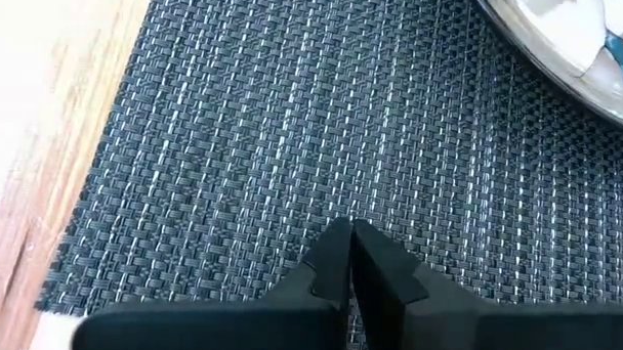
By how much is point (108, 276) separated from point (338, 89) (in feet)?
0.316

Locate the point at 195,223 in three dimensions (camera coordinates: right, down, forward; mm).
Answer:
(-37, 15, 105)

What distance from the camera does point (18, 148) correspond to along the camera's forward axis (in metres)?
0.103

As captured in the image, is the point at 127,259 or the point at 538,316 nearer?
the point at 538,316

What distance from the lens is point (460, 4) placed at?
137 mm

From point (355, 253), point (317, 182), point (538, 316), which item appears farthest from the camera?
point (317, 182)

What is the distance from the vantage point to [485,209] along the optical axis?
12.0 centimetres

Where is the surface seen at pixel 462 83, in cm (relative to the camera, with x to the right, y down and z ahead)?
(6.0, -3.6, 12.9)

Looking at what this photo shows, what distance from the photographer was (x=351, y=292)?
100 mm

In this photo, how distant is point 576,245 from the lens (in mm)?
123

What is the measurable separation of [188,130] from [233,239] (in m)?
0.039

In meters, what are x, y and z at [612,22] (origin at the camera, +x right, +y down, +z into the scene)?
(0.128, -0.065, 0.137)

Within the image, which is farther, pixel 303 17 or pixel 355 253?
pixel 303 17

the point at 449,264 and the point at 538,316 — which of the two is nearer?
the point at 538,316

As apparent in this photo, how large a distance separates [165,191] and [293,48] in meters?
0.068

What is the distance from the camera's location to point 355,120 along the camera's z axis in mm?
120

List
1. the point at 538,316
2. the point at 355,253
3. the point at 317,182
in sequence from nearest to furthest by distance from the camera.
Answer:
the point at 538,316
the point at 355,253
the point at 317,182

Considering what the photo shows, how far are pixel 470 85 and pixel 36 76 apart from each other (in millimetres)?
154

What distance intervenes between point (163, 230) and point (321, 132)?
6.1cm

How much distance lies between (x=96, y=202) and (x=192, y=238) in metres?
0.031

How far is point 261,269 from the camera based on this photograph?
4.15 inches

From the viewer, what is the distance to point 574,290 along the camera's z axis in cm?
11.9

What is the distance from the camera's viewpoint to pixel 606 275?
4.81 inches
